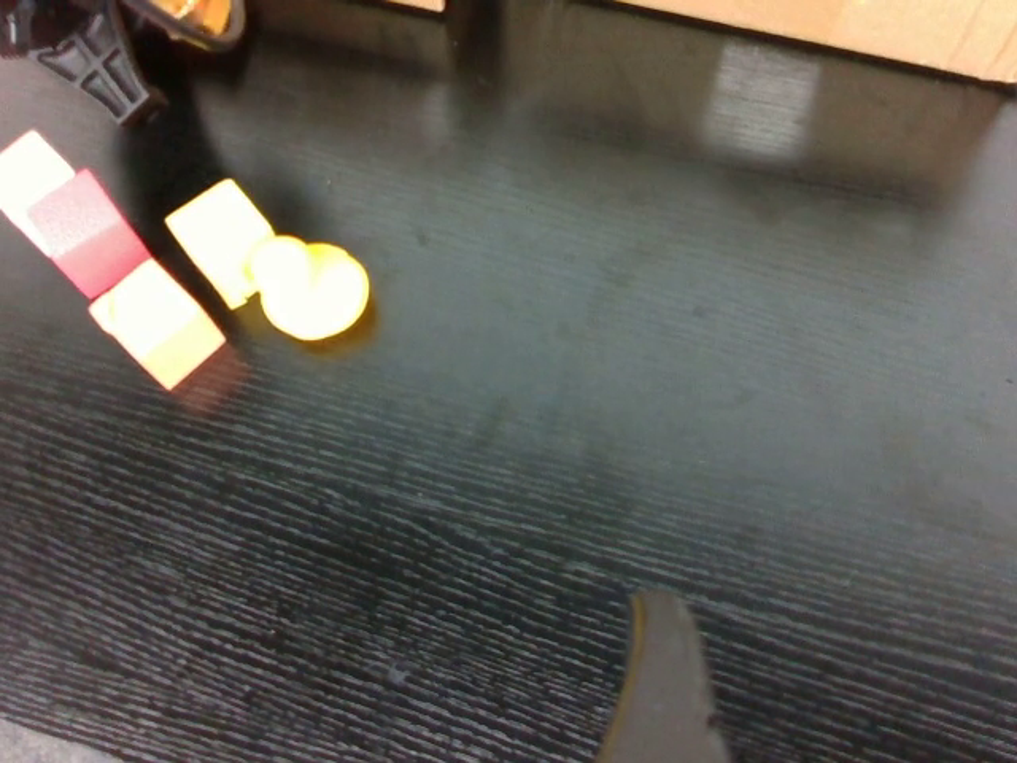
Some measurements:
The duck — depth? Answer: The camera is separated from the duck by 0.438 m.
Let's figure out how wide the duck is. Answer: The true width of the duck is 0.051 m.
